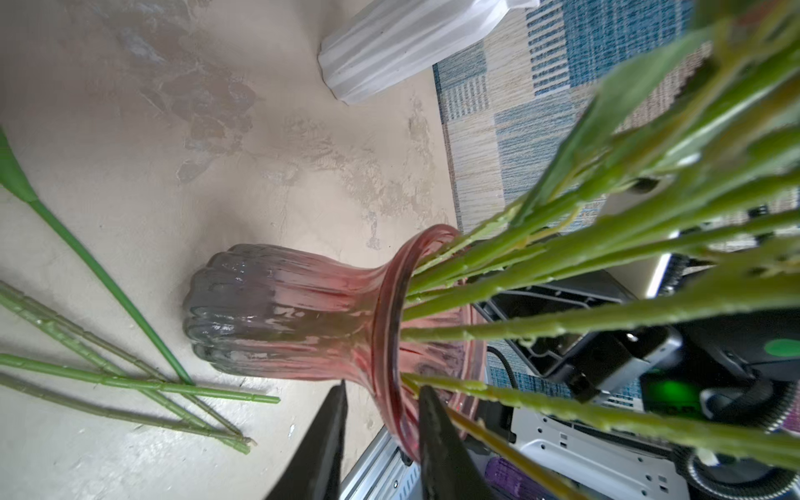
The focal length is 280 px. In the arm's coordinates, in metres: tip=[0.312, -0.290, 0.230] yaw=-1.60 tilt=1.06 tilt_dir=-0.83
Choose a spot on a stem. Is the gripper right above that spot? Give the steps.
Stem: pixel (126, 384)
Where the gripper would land: (178, 342)
Gap right in the image: about -0.029 m
Gap up in the image: about -0.023 m
Image right, in the arm's axes = (cos(yaw), sin(yaw)) = (cos(-1.60), sin(-1.60)) = (-0.029, -1.000)
Image up, in the arm's axes = (-sin(yaw), cos(yaw)) = (1.000, -0.029)
Move = gap right * image right + gap up * image up = -0.029 * (-0.029, -1.000) + (-0.023) * (1.000, -0.029) = (-0.022, 0.030) m
Target = tip + move = (0.312, -0.290) + (-0.022, 0.030) = (0.290, -0.260) m
Length of the move = sqrt((-0.022)^2 + 0.030^2) = 0.037 m
Lined up (within 0.02 m)? 0.037 >= 0.02, so no
